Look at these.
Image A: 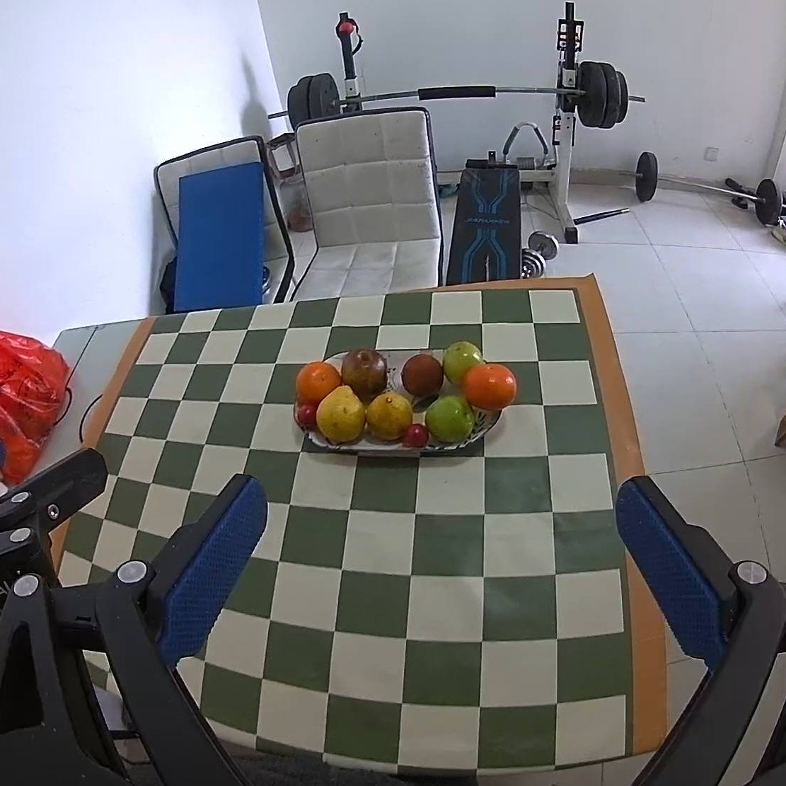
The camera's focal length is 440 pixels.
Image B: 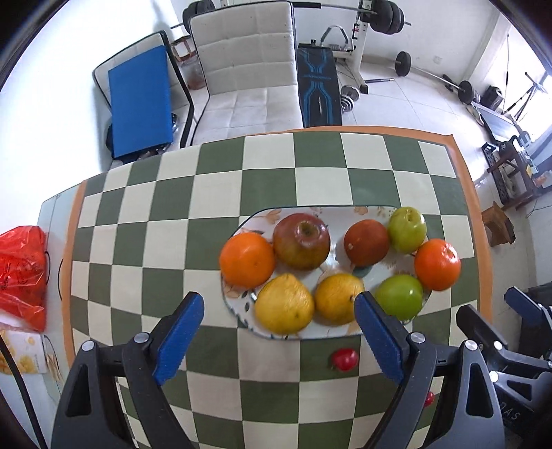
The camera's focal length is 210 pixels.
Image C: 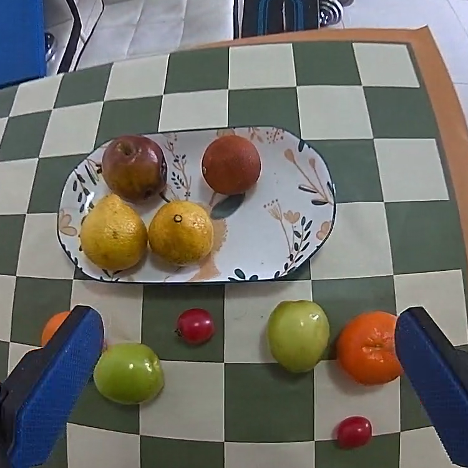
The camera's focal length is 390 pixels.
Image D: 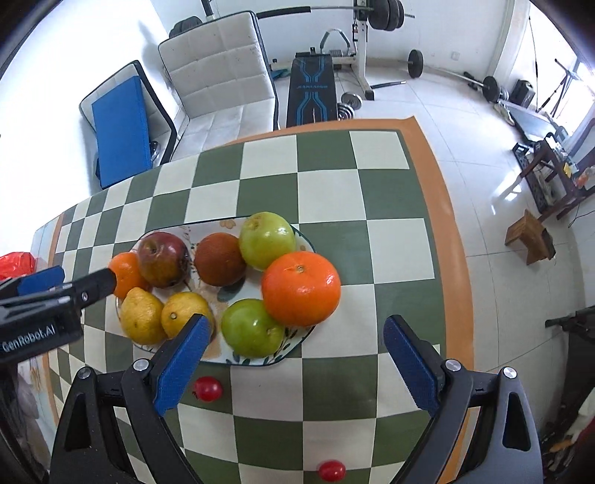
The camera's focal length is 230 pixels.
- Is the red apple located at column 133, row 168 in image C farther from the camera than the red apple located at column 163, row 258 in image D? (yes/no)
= Yes.
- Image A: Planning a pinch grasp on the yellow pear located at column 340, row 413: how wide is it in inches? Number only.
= 2.5
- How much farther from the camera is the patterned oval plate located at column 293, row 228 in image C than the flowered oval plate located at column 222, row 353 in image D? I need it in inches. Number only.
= 5.8
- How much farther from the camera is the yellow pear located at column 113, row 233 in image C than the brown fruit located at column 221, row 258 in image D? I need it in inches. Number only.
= 4.1
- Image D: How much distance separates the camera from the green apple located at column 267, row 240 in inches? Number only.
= 7.8
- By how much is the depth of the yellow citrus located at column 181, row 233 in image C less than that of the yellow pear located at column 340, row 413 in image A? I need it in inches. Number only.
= 7.7
